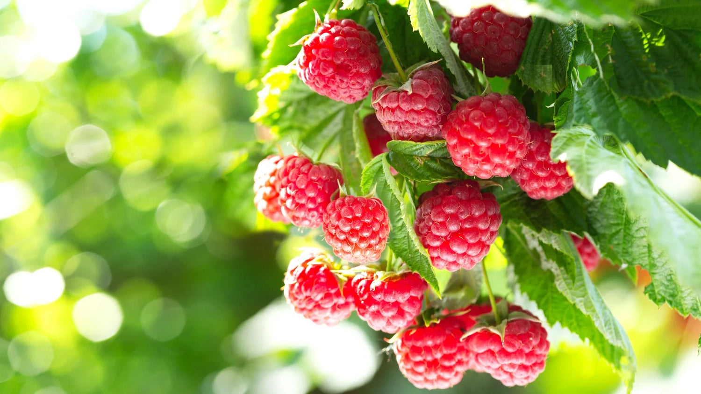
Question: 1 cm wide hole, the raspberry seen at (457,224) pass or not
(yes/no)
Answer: no

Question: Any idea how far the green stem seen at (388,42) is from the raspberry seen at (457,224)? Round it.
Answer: 5 cm

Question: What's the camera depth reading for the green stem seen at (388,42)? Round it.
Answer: 18 cm

